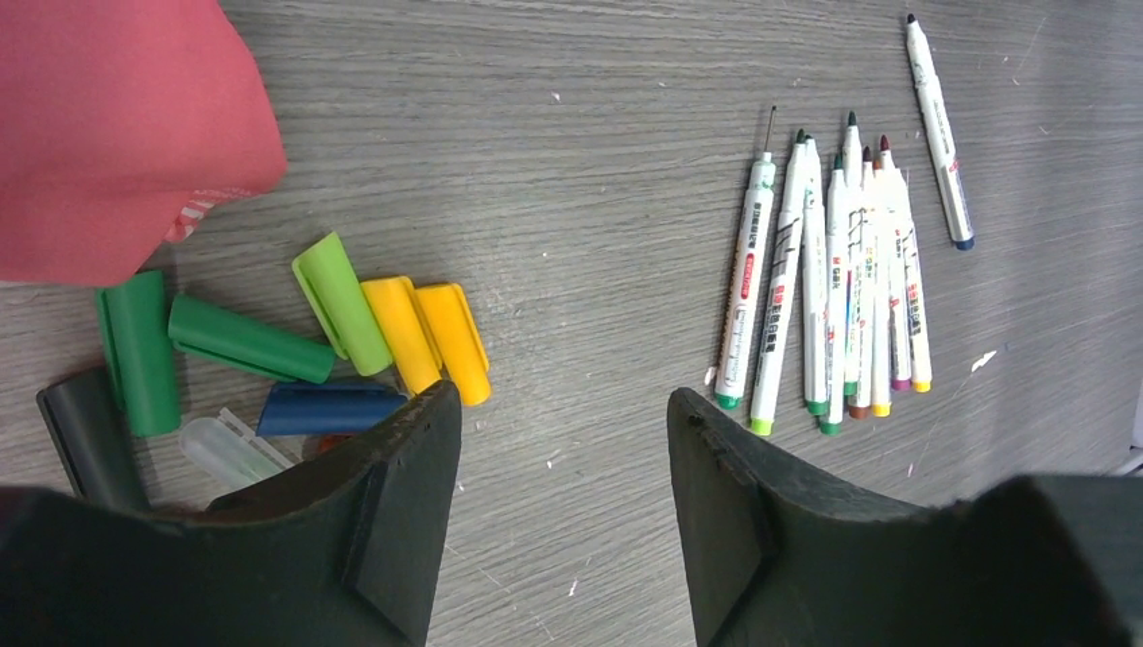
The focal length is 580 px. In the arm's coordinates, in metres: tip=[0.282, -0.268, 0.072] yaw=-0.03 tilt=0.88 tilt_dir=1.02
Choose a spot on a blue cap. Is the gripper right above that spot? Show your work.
Blue cap: pixel (307, 410)
Where the gripper would land: (488, 364)
Gap right in the picture: about -0.055 m
Gap up in the picture: about -0.007 m
Picture right, in the arm's axes = (cos(yaw), sin(yaw)) = (cos(-0.03), sin(-0.03)) = (1.000, -0.030)
Picture up, in the arm's axes = (-sin(yaw), cos(yaw)) = (0.030, 1.000)
Move = gap right * picture right + gap up * picture up = -0.055 * (1.000, -0.030) + (-0.007) * (0.030, 1.000) = (-0.055, -0.005) m
New position = tip + move = (0.282, -0.268) + (-0.055, -0.005) = (0.227, -0.273) m
Distance to move = sqrt((-0.055)^2 + (-0.005)^2) = 0.055 m
Lined up (within 0.02 m)? 0.055 >= 0.02, so no
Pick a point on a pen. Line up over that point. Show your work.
Pen: pixel (942, 147)
Where the gripper would land: (488, 364)
Gap right in the picture: about 0.245 m
Gap up in the picture: about 0.087 m
Picture right, in the arm's axes = (cos(yaw), sin(yaw)) = (cos(-0.03), sin(-0.03)) = (1.000, -0.030)
Picture up, in the arm's axes = (-sin(yaw), cos(yaw)) = (0.030, 1.000)
Move = gap right * picture right + gap up * picture up = 0.245 * (1.000, -0.030) + 0.087 * (0.030, 1.000) = (0.248, 0.080) m
New position = tip + move = (0.282, -0.268) + (0.248, 0.080) = (0.530, -0.188) m
Distance to move = sqrt(0.248^2 + 0.080^2) = 0.261 m
Already lined up (within 0.02 m)? 0.261 >= 0.02, so no
